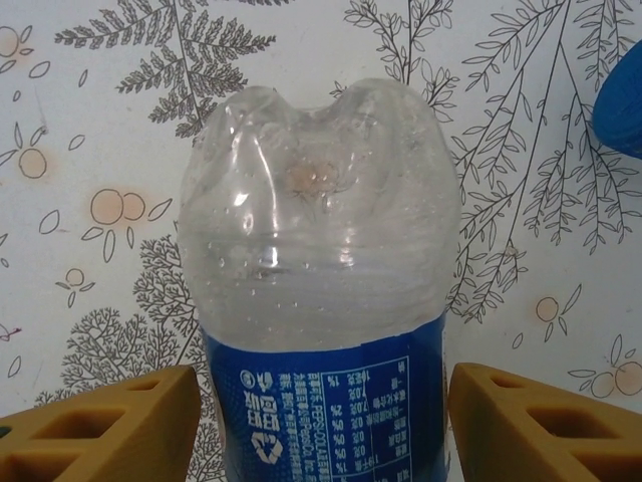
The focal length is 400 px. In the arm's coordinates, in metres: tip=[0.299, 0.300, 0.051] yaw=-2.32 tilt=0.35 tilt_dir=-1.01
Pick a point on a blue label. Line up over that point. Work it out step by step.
Blue label: pixel (353, 414)
Going straight down, the gripper lands at: (324, 384)
Offset right in the picture: about 0.002 m
Offset up in the picture: about 0.005 m (as if seen from straight overhead; perspective puts the point's pixel below the landing spot)
Picture right, in the arm's axes = (cos(yaw), sin(yaw)) = (cos(-2.32), sin(-2.32)) = (-0.681, -0.732)
Picture up, in the arm's axes = (-sin(yaw), cos(yaw)) = (0.732, -0.681)
Move = offset right * picture right + offset up * picture up = 0.002 * (-0.681, -0.732) + 0.005 * (0.732, -0.681) = (0.002, -0.005) m
Goal = tip + move = (0.299, 0.300) + (0.002, -0.005) = (0.301, 0.295) m
Distance to move = sqrt(0.002^2 + (-0.005)^2) = 0.005 m
Lined up before the move (within 0.02 m)? 0.005 < 0.02, so yes
